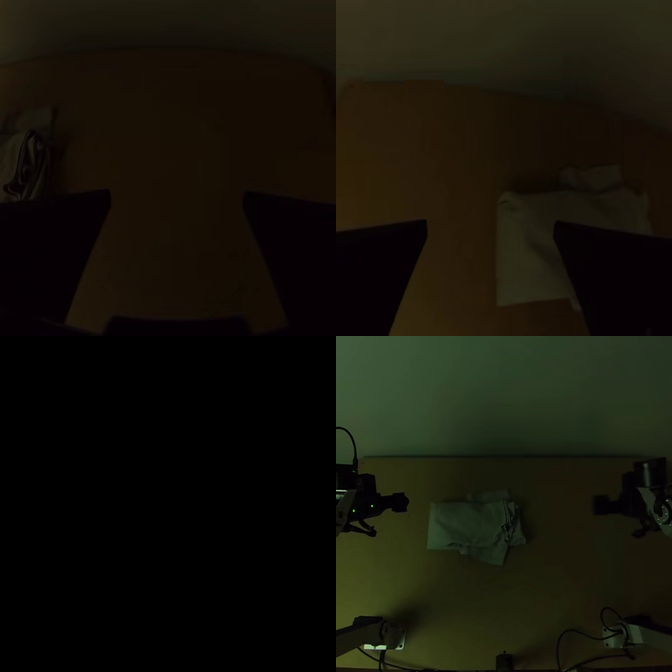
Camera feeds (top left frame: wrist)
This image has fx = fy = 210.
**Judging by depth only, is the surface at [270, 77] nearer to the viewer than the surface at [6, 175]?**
nope

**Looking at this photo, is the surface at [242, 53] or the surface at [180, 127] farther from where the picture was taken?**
the surface at [242, 53]

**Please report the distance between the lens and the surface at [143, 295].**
11.4 inches

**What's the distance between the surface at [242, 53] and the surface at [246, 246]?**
16.6 inches

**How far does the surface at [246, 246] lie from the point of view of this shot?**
11.9 inches

